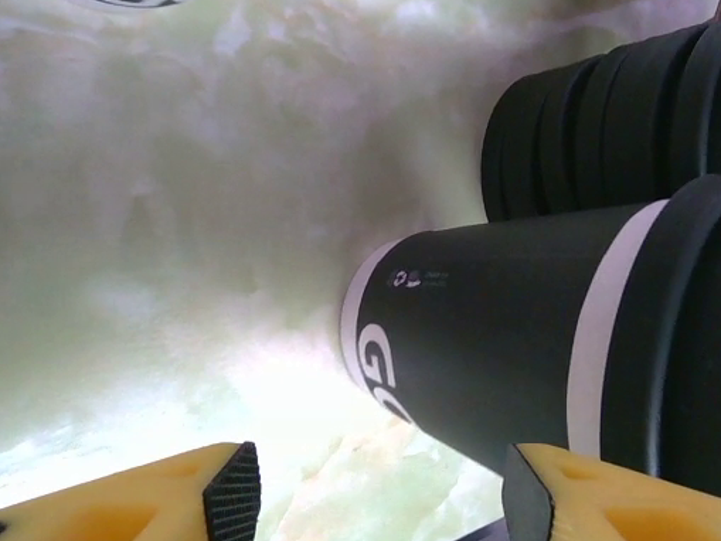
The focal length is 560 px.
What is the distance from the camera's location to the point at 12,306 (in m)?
0.130

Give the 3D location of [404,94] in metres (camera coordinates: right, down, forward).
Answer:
(0.016, -0.063, 0.196)

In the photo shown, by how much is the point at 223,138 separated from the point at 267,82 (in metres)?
0.022

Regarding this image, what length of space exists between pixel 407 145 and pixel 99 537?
0.520ft

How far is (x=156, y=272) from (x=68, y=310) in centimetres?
2.3

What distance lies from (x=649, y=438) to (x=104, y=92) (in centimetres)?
14.1

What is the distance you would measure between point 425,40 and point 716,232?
13.3 centimetres

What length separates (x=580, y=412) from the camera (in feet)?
0.330

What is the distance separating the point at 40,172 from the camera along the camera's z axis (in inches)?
5.19

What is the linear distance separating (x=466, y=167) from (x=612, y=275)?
0.122 metres

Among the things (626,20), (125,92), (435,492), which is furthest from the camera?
(626,20)

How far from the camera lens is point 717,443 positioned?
0.090 meters

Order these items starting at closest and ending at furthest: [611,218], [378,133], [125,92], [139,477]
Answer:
[139,477] → [611,218] → [125,92] → [378,133]

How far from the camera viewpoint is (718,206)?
0.100 metres

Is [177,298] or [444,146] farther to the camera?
[444,146]

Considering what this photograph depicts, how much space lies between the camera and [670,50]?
0.556ft

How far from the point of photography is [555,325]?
0.108 meters

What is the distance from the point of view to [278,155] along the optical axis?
0.168 m

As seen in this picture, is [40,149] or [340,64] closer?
[40,149]

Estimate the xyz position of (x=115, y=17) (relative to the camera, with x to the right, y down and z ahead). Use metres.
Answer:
(-0.061, -0.063, 0.139)

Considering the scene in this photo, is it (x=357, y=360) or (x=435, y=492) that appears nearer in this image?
(x=357, y=360)

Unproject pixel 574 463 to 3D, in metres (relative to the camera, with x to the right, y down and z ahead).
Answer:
(0.031, 0.028, 0.080)

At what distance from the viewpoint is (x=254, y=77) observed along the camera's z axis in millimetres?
162
